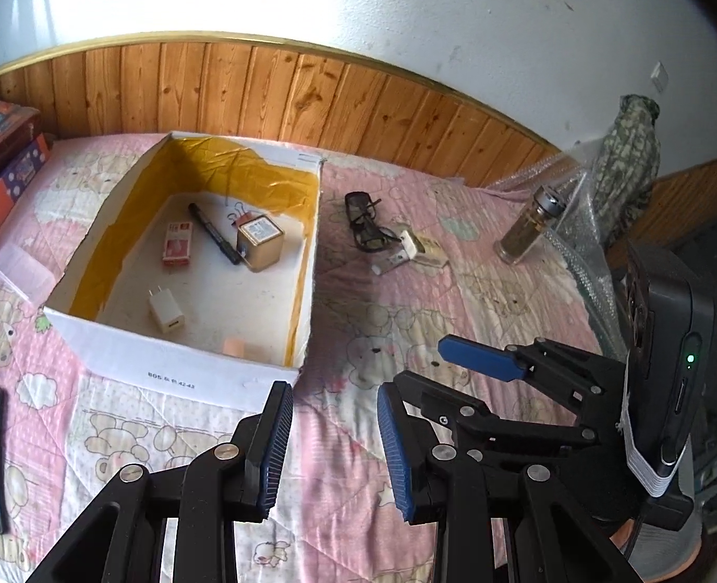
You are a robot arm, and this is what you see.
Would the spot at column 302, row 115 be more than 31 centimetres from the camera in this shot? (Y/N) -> Y
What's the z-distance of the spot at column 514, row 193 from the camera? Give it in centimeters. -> 82.2
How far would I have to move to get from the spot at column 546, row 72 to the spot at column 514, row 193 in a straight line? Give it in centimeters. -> 37.2
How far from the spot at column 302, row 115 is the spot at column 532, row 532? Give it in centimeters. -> 70.3
